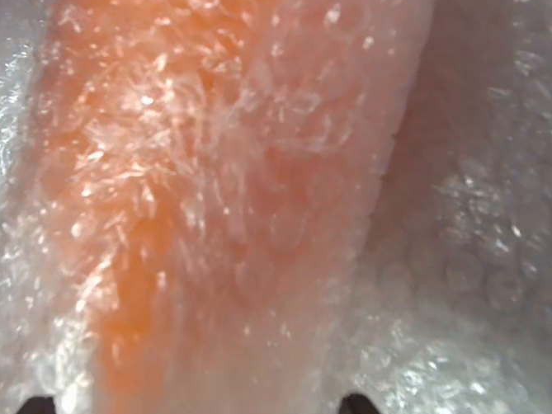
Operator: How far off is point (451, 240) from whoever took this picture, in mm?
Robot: About 160 mm
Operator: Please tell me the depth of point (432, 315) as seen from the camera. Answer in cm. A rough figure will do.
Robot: About 16 cm
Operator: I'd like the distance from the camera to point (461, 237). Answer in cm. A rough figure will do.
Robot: About 16 cm
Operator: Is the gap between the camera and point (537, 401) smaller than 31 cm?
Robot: Yep
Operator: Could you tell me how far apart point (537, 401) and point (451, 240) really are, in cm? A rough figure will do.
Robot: About 4 cm
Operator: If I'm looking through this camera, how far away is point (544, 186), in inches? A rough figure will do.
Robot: About 6 in
